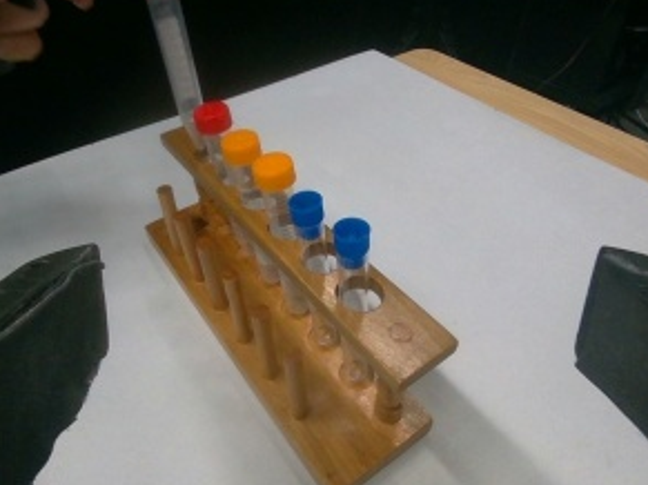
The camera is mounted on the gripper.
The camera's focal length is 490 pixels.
(1) Looking at the picture, what's the actual width of the orange cap near (272, 167)?
Solution: It measures about 20 millimetres.
